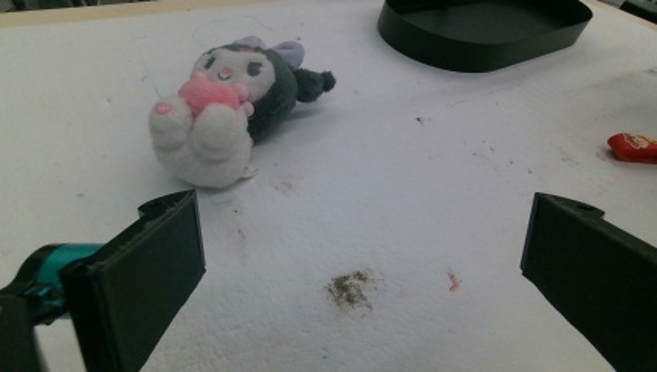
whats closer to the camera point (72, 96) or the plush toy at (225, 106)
the plush toy at (225, 106)

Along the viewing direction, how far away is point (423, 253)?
18.7 centimeters

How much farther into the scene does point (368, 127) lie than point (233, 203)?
6.1 centimeters

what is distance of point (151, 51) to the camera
29.1 centimeters

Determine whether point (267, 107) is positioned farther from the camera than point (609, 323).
yep

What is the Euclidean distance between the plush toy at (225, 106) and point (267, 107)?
3.8 centimeters

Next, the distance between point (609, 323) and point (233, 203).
17.0 centimeters

